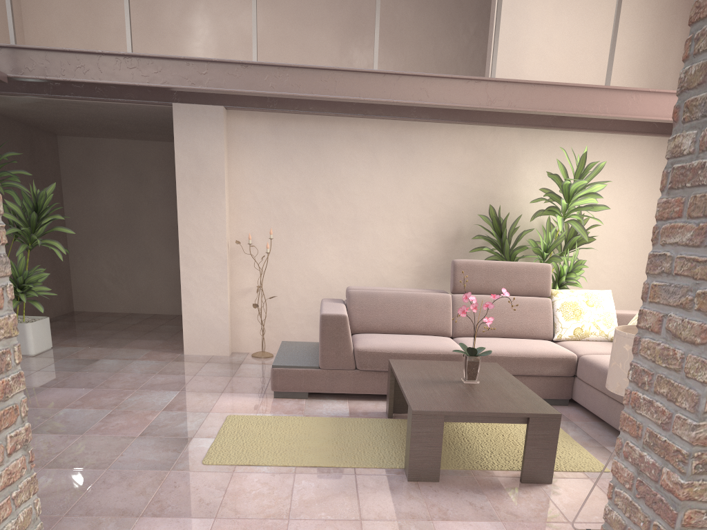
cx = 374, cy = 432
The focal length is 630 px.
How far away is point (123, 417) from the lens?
3.72 m

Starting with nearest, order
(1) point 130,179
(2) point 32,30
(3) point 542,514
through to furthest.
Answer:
(3) point 542,514
(2) point 32,30
(1) point 130,179

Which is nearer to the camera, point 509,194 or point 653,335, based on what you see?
point 653,335

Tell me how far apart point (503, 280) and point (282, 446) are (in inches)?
96.6

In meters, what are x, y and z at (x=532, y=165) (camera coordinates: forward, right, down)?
(5.48, 1.38, -2.33)

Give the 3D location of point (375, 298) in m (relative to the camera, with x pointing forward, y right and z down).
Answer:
(4.73, 0.00, -1.01)

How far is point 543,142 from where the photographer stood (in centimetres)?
543

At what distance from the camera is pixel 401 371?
11.9 ft

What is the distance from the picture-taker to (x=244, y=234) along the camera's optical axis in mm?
5489

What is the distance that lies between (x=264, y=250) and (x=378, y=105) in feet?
5.04

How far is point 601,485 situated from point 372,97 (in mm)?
3325

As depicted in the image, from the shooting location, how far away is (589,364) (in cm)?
414

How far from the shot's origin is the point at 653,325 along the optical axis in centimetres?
176

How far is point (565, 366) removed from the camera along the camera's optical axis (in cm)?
434

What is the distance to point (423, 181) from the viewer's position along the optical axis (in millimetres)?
5455

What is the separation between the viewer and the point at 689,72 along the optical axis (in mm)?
1611

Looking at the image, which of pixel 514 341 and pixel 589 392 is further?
pixel 514 341

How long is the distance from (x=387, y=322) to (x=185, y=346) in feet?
6.51

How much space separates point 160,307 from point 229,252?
2855 millimetres

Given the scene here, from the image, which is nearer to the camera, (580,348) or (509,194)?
(580,348)

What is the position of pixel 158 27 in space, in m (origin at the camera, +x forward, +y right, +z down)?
(6.52, -2.25, -4.22)

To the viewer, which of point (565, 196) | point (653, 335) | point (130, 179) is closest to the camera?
point (653, 335)

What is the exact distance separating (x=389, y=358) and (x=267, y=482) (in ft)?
5.45
